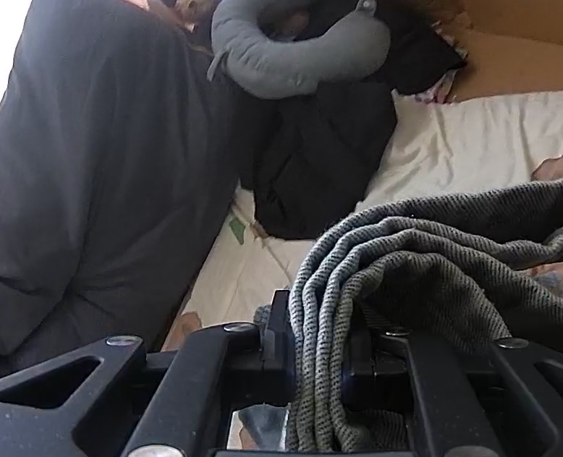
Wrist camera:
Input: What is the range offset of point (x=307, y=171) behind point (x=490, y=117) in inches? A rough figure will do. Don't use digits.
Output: Four inches
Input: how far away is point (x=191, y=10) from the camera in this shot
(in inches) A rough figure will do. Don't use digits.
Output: Thirty-four inches
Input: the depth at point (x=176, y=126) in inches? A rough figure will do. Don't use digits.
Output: Thirty-four inches
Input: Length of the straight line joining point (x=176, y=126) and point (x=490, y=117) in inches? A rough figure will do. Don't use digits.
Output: Nineteen inches
